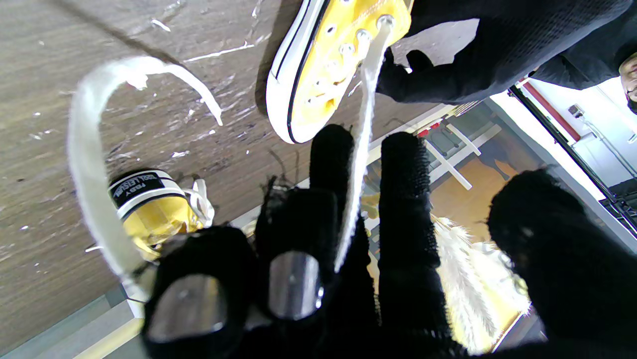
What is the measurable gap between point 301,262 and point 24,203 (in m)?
0.252

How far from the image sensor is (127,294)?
1.561 feet

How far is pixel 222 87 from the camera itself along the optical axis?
0.224 meters

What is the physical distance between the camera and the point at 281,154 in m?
0.417

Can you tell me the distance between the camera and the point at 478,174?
0.754 metres

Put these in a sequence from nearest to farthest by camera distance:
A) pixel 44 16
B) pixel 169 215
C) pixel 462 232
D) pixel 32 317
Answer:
pixel 44 16 < pixel 169 215 < pixel 32 317 < pixel 462 232

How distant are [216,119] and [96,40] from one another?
118 millimetres

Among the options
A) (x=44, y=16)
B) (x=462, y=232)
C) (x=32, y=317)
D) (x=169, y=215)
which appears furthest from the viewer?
(x=462, y=232)

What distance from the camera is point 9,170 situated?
166mm

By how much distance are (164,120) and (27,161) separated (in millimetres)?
85

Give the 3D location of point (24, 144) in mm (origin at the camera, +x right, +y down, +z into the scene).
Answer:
(-174, -23, 159)

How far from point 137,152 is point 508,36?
273 millimetres

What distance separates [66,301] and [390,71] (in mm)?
518

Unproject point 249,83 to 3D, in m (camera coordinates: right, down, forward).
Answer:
(-0.059, -0.089, 0.239)

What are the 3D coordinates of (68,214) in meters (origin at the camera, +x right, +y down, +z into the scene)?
(-0.217, 0.027, 0.235)

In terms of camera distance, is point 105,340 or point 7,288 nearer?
point 7,288

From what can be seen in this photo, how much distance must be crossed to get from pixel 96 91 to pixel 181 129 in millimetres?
77

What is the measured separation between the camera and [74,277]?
341mm

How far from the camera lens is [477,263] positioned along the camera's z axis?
63.7 centimetres

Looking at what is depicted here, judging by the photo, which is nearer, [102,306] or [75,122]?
[75,122]

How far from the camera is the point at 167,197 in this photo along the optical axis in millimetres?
247

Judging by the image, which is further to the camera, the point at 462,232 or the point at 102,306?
the point at 462,232

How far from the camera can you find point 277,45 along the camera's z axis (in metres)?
0.222
